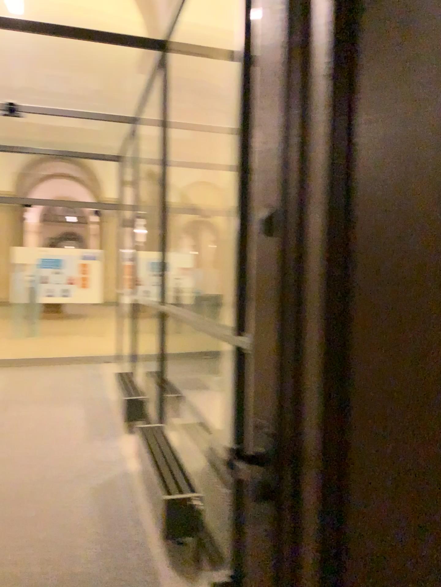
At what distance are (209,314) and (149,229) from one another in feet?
5.42

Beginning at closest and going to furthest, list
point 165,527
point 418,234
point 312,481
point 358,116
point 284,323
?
point 418,234 → point 358,116 → point 312,481 → point 284,323 → point 165,527

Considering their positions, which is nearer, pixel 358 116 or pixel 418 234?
pixel 418 234

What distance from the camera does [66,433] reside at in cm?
407

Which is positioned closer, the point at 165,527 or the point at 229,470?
the point at 229,470

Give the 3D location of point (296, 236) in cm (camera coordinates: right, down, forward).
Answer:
(13, -8, 81)

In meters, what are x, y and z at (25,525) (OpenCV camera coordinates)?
(-1.05, 1.29, 2.65)

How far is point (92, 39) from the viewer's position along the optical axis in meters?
3.65

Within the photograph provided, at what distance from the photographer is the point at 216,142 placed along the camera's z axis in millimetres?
3369

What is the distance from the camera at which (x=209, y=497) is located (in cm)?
262

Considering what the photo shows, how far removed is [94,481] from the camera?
3.19 meters

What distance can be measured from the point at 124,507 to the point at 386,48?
2856mm

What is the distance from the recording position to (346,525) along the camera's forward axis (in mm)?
685

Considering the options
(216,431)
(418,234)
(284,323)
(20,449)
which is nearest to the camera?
(418,234)

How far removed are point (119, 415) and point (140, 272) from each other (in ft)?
4.48

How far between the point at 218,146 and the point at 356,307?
9.42 ft

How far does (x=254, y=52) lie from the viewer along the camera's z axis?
942mm

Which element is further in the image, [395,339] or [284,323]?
[284,323]

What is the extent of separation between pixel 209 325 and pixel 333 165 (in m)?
1.69

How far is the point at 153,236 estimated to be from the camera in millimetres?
3877

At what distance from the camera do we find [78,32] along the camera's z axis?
12.2ft

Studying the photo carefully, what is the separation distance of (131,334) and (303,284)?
11.3ft

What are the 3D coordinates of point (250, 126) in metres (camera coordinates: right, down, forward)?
(0.06, -0.32, 0.97)
